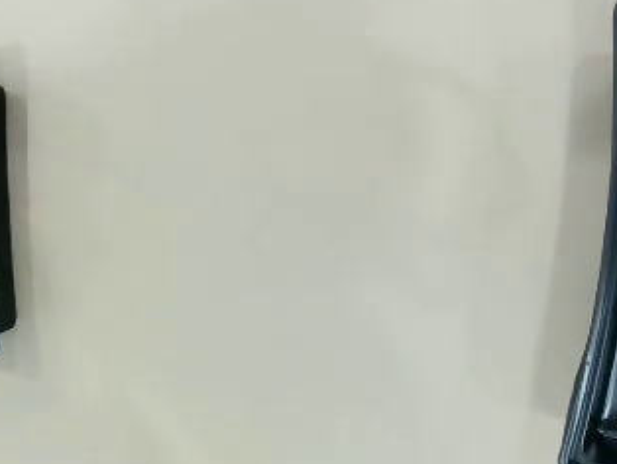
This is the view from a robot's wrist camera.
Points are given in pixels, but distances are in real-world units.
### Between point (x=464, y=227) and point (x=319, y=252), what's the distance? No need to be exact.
3 inches

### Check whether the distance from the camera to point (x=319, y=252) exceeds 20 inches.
No

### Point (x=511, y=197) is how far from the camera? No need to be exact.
12 inches

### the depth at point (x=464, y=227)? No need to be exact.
12 inches

